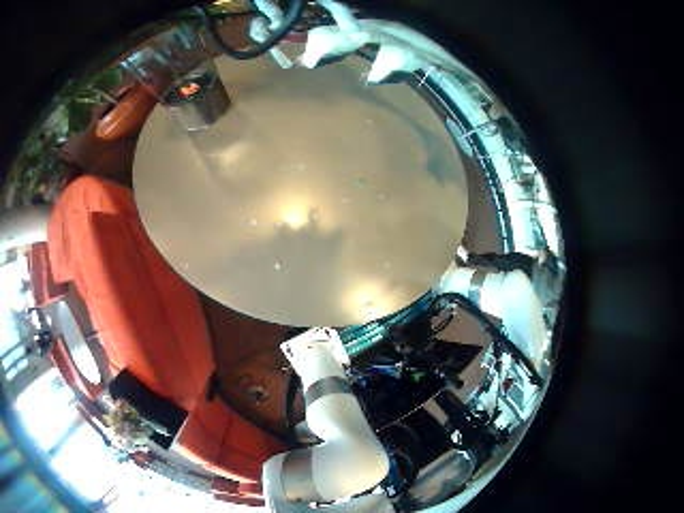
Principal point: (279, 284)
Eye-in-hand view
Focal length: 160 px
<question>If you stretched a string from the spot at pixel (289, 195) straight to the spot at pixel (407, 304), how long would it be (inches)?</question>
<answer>Around 12.9 in, point to point.</answer>
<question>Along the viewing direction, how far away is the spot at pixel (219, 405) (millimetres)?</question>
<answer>It's about 1135 mm away.</answer>
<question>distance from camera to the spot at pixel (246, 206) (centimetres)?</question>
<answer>26.0 cm, roughly.</answer>
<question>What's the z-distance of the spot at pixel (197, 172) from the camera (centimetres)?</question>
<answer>24.6 cm, roughly.</answer>
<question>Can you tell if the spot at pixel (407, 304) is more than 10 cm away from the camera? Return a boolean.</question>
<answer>true</answer>
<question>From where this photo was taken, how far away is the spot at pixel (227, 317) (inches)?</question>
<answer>That's 42.9 in.</answer>
